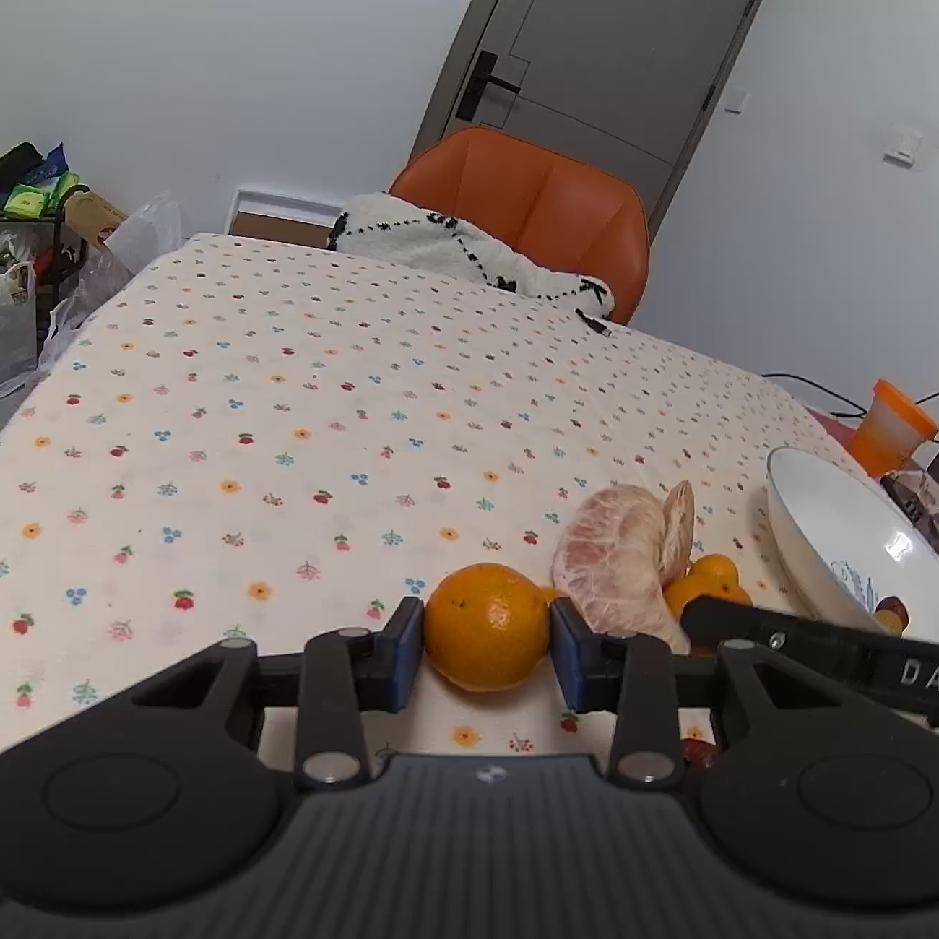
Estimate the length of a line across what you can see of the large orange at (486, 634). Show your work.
Actual size: about 3.6 cm
Edge pixels: (486, 563), (486, 690)
Apparent size = 690 - 563 = 127 px
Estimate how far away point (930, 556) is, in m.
0.309
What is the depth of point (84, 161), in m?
1.051
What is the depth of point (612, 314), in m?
0.853
